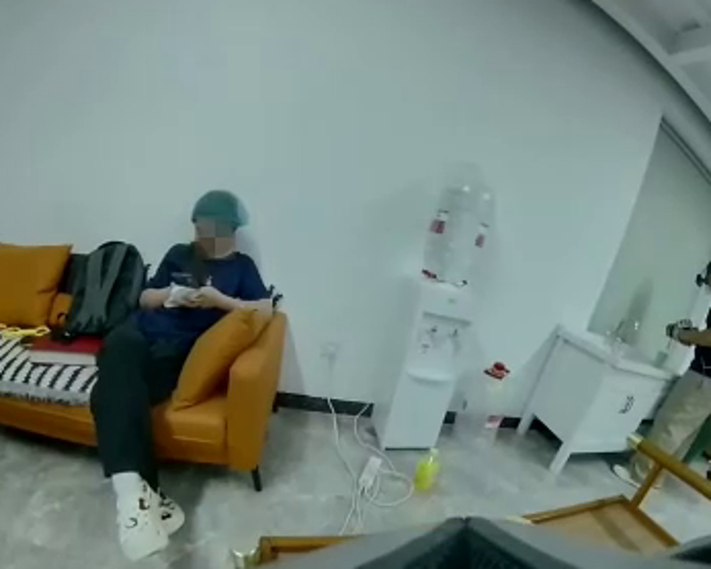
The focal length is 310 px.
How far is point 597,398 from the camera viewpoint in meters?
1.17

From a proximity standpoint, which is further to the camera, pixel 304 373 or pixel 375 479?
pixel 304 373

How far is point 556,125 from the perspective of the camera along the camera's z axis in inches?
54.42

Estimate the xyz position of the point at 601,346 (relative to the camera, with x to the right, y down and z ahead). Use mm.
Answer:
(1294, 280, 1281)

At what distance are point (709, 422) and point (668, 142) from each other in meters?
2.08

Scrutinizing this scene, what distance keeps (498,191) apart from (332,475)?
153.4cm

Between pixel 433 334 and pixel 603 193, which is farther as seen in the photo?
pixel 603 193

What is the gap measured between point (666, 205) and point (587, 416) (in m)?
1.70

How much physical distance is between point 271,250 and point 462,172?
938 millimetres

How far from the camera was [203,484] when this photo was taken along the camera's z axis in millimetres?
1011

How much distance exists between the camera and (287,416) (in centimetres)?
153.1

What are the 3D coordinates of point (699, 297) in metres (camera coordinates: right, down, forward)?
(2.984, -0.097, 1.696)

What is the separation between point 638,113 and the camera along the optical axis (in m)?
1.35

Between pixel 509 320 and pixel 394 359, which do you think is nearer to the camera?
pixel 394 359

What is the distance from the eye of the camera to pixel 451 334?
4.226 feet

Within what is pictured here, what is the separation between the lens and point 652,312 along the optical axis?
1.67 meters

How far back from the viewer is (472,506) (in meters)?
1.02

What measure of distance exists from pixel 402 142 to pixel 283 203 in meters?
0.58

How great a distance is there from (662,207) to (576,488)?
2039mm

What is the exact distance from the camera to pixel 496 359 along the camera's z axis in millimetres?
1595

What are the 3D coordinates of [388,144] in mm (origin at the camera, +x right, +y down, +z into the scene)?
(122, -633, 1405)
